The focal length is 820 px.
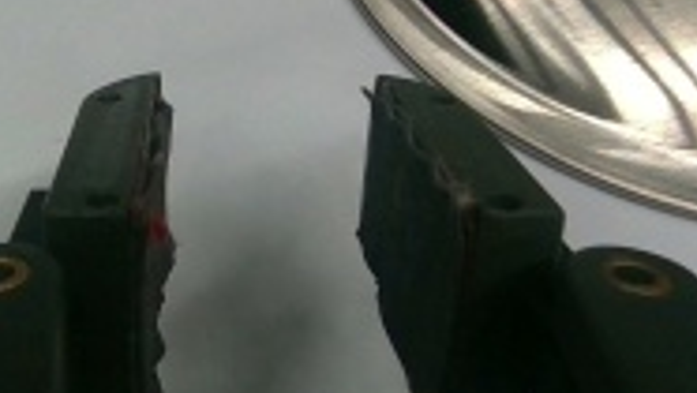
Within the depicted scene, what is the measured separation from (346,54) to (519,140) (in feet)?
0.107

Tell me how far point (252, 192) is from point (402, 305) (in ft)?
0.157

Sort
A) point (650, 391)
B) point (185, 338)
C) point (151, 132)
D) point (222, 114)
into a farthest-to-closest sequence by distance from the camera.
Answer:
point (222, 114) > point (185, 338) > point (151, 132) > point (650, 391)

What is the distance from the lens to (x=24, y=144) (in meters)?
0.127

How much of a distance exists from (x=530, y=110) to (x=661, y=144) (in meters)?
0.021

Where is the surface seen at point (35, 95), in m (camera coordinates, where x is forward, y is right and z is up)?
(0.132, -0.054, 0.017)

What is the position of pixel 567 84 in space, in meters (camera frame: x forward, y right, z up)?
(0.145, 0.036, 0.019)

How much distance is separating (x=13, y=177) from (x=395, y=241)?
0.223 ft

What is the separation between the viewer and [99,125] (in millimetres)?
82

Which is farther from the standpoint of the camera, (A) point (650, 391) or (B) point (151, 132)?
(B) point (151, 132)

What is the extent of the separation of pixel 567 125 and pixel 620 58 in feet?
0.060

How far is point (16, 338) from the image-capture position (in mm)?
58

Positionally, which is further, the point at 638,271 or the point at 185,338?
the point at 185,338

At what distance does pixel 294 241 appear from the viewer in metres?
0.126

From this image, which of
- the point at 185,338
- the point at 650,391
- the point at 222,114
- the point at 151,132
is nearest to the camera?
the point at 650,391

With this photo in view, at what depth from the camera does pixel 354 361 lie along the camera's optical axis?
0.117 m

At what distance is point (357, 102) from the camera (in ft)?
0.465

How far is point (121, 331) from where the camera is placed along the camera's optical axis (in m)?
0.072

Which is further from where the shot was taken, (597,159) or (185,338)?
(597,159)

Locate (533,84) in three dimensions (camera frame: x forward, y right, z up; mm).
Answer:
(144, 30, 19)

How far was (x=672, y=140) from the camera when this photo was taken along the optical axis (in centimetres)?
14.2

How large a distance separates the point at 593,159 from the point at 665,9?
36mm

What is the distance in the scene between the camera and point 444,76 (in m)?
0.143
